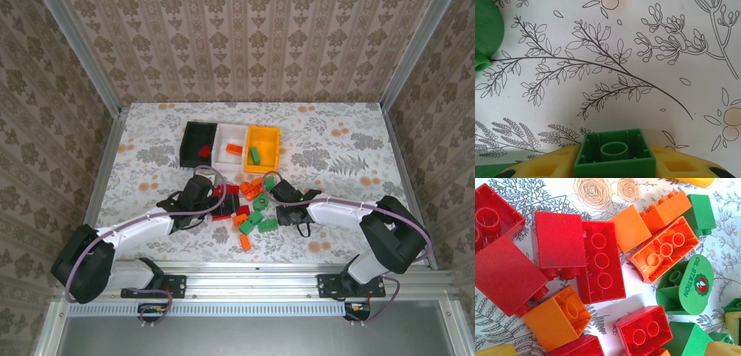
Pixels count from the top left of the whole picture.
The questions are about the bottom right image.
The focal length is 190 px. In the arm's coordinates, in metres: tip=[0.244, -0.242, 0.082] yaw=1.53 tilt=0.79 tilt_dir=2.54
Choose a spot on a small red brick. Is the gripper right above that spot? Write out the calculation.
Small red brick: pixel (644, 333)
Where the gripper would land: (580, 342)
Error right in the picture ~ 0.056 m
Error up in the picture ~ 0.004 m
Picture right, in the arm's axes = (cos(yaw), sin(yaw)) = (cos(1.53), sin(1.53)) = (0.041, 0.999)
Picture up, in the arm's axes = (-sin(yaw), cos(yaw)) = (-0.999, 0.041)
Move = error right * picture right + error up * picture up = 0.056 * (0.041, 0.999) + 0.004 * (-0.999, 0.041) = (-0.002, 0.056) m
Target = tip + move = (0.244, -0.242) + (-0.002, 0.056) = (0.242, -0.186) m
Length of the move = sqrt((-0.002)**2 + 0.056**2) = 0.056 m
Lined up (within 0.02 m)? 0.056 >= 0.02, so no
